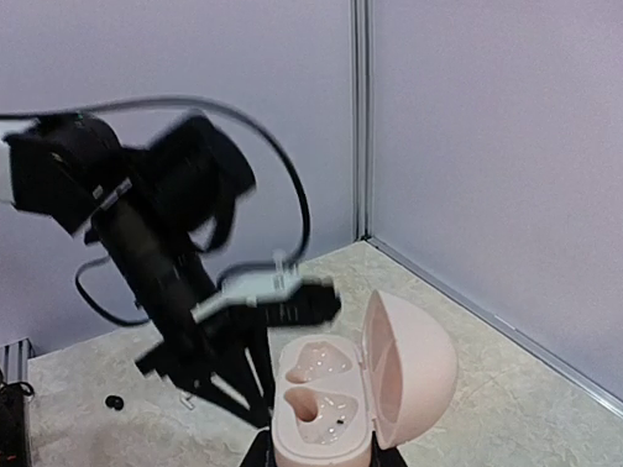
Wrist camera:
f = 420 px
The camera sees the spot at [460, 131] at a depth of 62.9 cm.
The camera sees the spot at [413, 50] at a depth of 65.7 cm.
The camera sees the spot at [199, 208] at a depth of 27.8 cm.
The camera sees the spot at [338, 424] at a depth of 7.8 cm.
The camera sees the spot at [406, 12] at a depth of 64.1 cm.
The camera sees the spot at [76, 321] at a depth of 68.1 cm.
